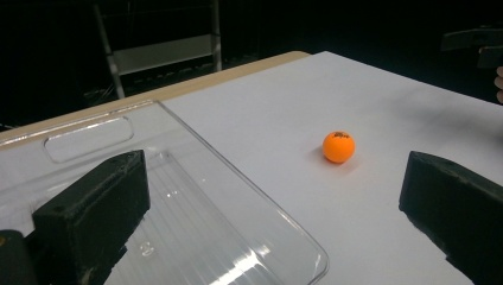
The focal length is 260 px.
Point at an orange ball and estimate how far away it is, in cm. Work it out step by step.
Position in the image: (337, 143)
Opposite edges: (325, 140), (353, 154)
Span in pixels = sqrt((353 - 325)^2 + (154 - 140)^2) = 31 px
Physical span: about 3.9 cm
Depth = focal length * physical span / span in pixels = 260 * 3.9 / 31 = 32.7 cm
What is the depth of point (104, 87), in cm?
162.0
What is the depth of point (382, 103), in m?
0.480
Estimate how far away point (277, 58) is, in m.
0.713
